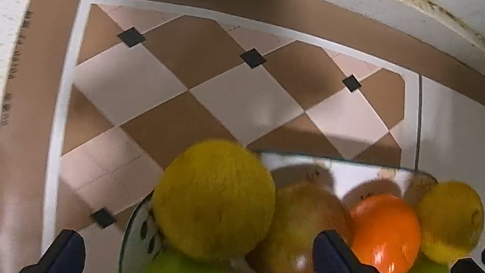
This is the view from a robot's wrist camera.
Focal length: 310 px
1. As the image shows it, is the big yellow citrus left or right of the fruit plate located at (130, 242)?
Right.
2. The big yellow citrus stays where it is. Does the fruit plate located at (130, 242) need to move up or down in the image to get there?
Up.
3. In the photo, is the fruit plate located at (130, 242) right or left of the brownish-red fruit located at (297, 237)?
Left.
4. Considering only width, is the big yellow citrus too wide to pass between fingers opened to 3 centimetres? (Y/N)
Y.
